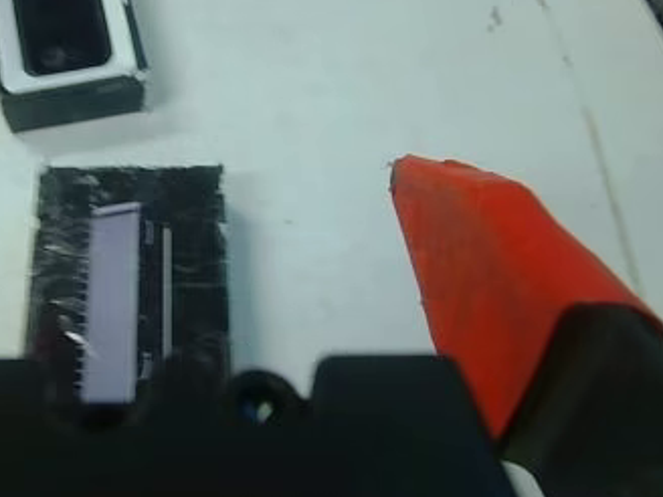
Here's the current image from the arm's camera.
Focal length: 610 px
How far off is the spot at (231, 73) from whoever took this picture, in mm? I'd say 218 mm.
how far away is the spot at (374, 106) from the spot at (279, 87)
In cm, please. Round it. ~3 cm
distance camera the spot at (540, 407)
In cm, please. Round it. Roughly 9 cm from the viewpoint.
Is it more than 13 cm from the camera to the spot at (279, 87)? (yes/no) yes
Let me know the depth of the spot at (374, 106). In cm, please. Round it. 23 cm.
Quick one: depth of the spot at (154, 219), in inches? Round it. The depth is 6 in.
